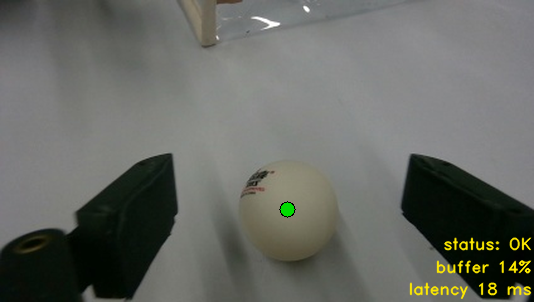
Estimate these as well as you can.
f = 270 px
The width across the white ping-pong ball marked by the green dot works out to 3.8 cm.
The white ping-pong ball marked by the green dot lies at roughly 9.5 cm from the camera.
